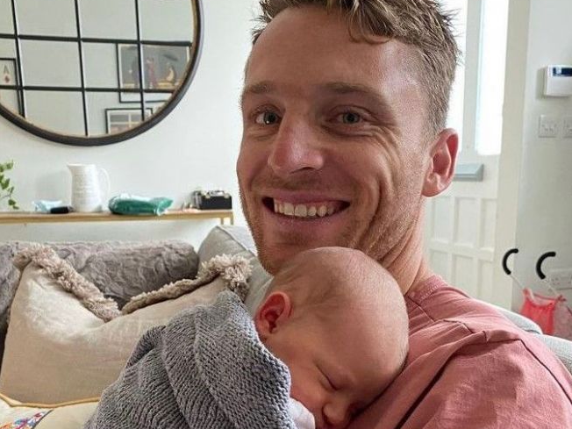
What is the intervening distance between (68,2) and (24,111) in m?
0.68

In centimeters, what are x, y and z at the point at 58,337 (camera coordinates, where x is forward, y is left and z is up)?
(130, 56, -30)

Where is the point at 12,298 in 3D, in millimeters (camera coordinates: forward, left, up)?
(1693, 877, -270)

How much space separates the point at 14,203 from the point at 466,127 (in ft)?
9.33

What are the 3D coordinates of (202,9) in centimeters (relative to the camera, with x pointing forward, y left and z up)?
(317, 51, 126)

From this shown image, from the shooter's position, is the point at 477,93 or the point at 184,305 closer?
the point at 184,305

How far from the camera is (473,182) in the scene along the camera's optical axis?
10.8 ft

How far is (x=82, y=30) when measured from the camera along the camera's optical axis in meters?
3.01

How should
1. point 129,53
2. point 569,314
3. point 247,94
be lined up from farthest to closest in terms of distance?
point 129,53, point 569,314, point 247,94

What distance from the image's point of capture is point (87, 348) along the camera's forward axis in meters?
1.26

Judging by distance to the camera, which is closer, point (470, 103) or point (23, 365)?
point (23, 365)

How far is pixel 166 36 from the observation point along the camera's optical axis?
3.14m

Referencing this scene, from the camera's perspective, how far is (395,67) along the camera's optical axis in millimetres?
771

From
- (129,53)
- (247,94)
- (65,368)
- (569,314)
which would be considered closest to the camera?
(247,94)

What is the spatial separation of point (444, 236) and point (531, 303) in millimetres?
1041

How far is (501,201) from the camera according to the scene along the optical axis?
2848 mm

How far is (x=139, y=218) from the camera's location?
2908mm

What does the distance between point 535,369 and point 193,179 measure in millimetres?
2906

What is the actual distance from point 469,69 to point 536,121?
2.69ft

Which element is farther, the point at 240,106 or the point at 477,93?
the point at 477,93

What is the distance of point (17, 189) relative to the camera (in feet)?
10.1

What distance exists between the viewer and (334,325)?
63 cm

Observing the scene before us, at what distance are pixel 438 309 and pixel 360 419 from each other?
0.65ft
